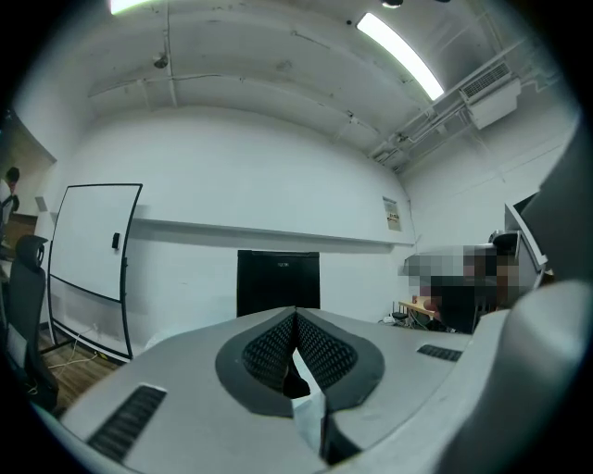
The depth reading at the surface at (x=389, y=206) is 1.90m.
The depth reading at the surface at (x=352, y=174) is 1.72m.
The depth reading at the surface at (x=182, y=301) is 0.90m.
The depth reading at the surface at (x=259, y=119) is 1.38m.
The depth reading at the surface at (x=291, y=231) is 1.23m.
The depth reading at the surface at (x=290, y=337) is 0.09m.
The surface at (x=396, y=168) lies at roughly 2.20m from the camera.
